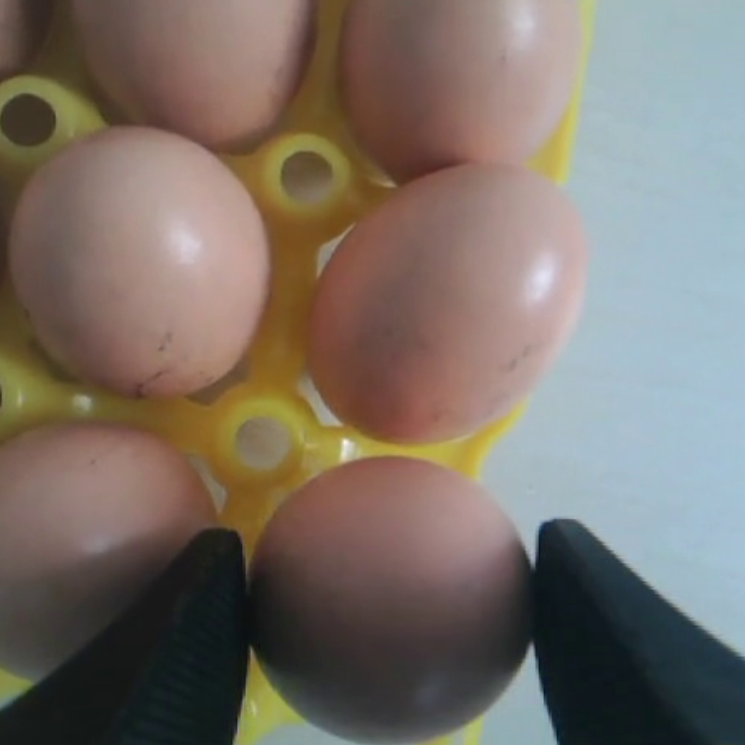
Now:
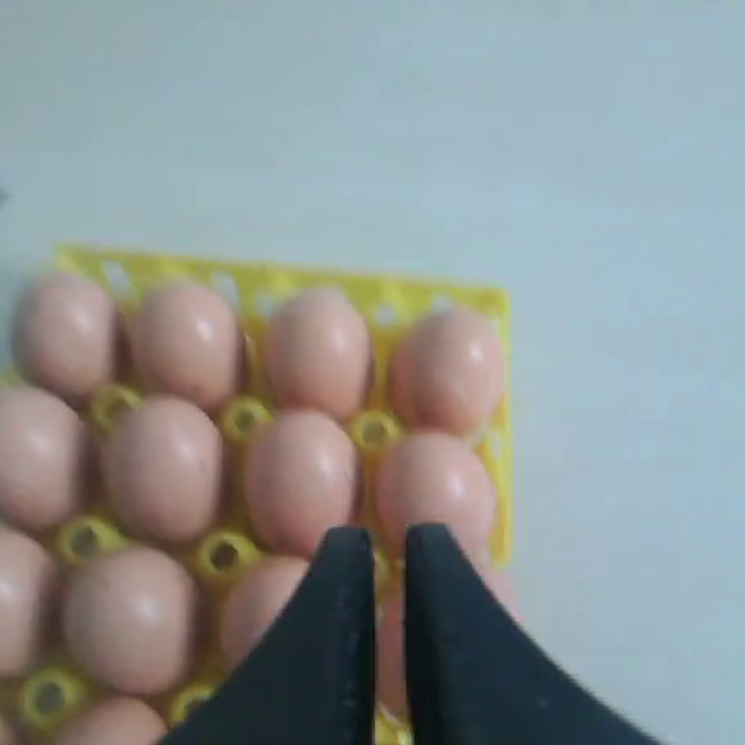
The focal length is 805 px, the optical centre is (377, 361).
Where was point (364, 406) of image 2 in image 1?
out of view
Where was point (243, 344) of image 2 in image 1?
out of view
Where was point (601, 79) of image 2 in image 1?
out of view
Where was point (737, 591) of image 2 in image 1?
out of view
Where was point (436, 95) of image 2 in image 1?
out of view
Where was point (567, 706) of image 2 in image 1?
on the gripper
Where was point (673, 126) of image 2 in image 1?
out of view
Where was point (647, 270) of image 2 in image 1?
out of view
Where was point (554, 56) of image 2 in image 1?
out of view
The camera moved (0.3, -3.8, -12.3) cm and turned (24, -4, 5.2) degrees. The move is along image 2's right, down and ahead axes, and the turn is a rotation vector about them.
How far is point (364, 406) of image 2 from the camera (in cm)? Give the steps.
In image 1: out of view, so can't triangulate
Depth by eye ~ 30.1 cm
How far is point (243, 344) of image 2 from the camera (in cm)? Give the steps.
In image 1: out of view, so can't triangulate
Depth by eye ~ 30.1 cm
